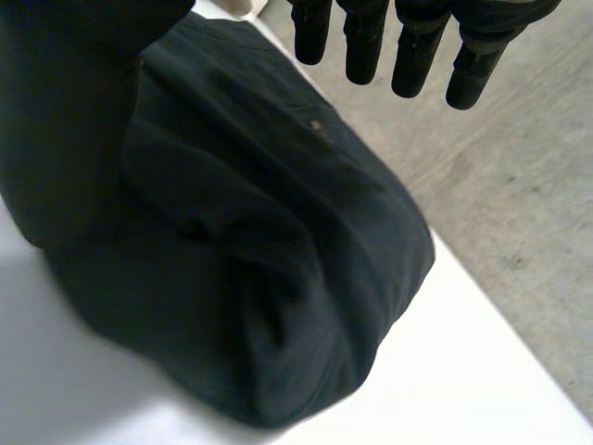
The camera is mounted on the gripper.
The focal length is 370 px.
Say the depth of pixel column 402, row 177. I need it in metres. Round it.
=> 0.70 m
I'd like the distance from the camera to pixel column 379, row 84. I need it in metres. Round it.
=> 0.73 m
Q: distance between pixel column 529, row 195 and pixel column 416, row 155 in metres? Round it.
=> 0.20 m
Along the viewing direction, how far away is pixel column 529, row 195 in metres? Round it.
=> 0.59 m
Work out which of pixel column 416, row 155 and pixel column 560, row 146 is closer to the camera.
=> Pixel column 560, row 146
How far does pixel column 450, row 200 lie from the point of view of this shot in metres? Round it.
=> 0.65 m
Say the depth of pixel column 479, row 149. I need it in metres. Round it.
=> 0.63 m
